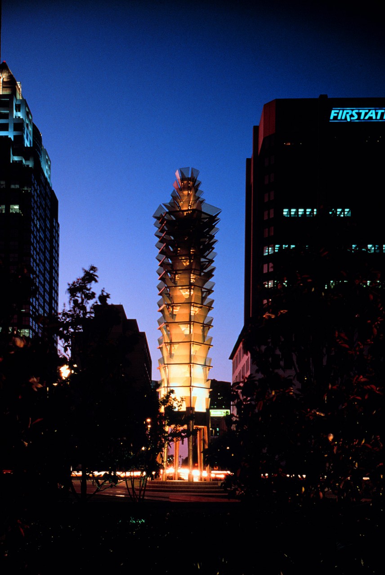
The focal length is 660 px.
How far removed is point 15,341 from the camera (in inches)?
426

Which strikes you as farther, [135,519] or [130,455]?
[130,455]

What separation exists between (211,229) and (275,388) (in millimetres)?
59632

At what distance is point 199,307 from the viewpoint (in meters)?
73.7

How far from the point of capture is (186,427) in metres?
65.5

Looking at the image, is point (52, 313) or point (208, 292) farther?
point (208, 292)

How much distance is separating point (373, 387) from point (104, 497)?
140ft

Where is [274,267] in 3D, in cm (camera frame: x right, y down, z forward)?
(221, -53, 1797)

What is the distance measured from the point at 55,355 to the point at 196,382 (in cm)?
5164

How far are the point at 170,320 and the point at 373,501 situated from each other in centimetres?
5909

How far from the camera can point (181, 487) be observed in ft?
210

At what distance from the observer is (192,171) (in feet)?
255

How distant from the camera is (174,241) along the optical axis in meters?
74.6

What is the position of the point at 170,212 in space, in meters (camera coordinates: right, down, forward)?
(-2.53, -8.52, 75.31)

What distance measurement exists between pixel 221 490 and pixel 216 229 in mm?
29706

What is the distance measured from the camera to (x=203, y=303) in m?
74.4

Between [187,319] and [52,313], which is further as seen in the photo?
[187,319]

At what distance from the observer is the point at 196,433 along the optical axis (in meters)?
61.2

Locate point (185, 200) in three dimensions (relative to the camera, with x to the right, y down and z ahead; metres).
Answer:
(-0.80, -10.01, 76.19)

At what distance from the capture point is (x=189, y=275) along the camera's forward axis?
73688 mm

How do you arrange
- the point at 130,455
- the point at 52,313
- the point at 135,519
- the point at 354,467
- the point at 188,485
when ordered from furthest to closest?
the point at 188,485, the point at 130,455, the point at 52,313, the point at 135,519, the point at 354,467

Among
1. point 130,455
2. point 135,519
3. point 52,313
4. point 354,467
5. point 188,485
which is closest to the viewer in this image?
point 354,467

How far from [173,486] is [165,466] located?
2.09m
